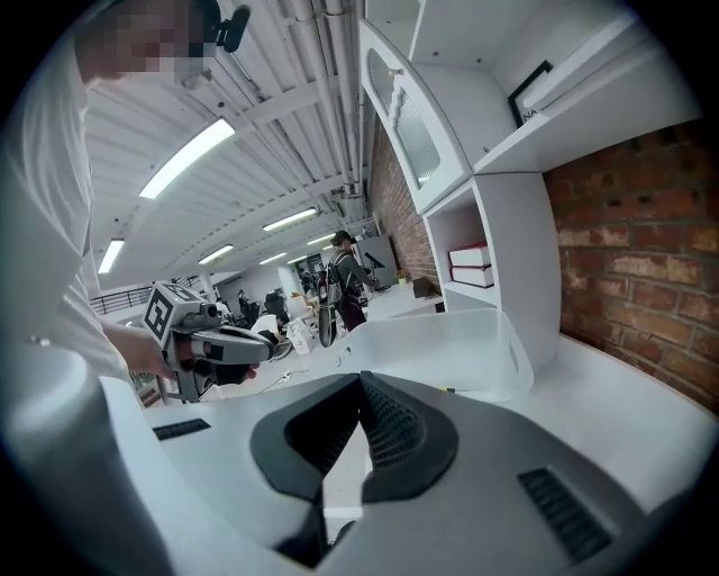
Tell me: the surface at (464, 209) or the surface at (270, 297), which is nearer the camera?
surface at (464, 209)
Do you have the box in sight?
Yes.
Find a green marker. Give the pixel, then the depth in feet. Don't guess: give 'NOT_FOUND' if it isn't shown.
NOT_FOUND
